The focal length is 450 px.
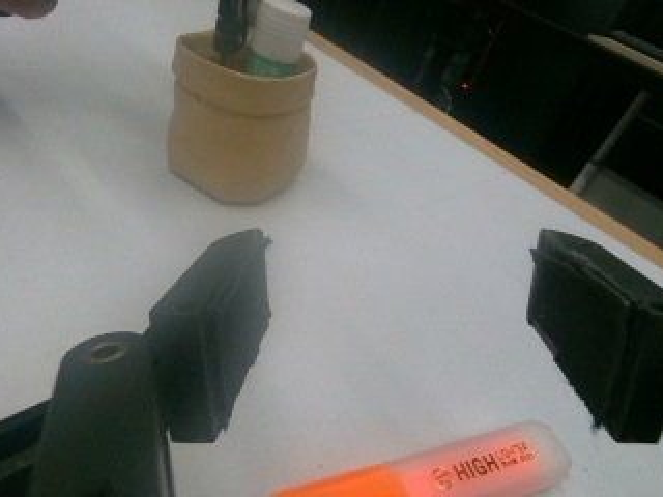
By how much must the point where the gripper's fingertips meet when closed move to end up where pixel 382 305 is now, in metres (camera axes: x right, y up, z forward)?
(0.010, -0.023, 0.123)

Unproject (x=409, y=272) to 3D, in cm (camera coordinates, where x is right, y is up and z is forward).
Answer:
(4.6, -1.4, 26.2)

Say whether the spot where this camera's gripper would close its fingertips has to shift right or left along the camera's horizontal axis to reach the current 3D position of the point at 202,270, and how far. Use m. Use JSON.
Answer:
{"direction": "left", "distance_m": 0.040}

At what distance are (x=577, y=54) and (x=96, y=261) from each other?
1.164 metres

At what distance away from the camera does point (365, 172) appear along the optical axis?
341 millimetres

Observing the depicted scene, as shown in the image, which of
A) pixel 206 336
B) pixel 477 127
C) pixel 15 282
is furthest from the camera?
pixel 477 127

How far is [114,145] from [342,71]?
303mm

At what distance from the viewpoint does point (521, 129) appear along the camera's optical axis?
1.690 metres

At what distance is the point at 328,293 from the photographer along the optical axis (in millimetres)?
231

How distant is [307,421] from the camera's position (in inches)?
6.85

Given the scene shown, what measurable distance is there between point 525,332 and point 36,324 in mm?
233

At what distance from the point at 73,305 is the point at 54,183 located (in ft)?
0.282

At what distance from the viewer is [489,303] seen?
0.259 metres

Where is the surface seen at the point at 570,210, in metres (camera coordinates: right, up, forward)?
(0.236, 0.038, 0.426)

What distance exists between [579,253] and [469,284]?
191mm

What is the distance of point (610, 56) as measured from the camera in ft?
3.228

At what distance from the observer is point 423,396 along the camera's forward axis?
0.196 m

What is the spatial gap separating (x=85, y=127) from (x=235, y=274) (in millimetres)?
257

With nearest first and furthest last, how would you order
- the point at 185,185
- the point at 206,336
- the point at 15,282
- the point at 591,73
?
the point at 206,336 < the point at 15,282 < the point at 185,185 < the point at 591,73

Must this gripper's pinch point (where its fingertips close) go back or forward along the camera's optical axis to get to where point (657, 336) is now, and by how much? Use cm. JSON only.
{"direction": "back", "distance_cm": 4.8}

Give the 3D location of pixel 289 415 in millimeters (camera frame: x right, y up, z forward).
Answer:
(-16, -64, 174)

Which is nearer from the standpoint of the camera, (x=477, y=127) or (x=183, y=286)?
(x=183, y=286)

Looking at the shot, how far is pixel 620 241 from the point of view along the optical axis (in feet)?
1.322

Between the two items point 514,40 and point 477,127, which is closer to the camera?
point 514,40

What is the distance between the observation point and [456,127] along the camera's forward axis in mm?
525

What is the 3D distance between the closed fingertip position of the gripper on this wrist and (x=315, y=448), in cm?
9.0

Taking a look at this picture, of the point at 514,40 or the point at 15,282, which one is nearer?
the point at 15,282
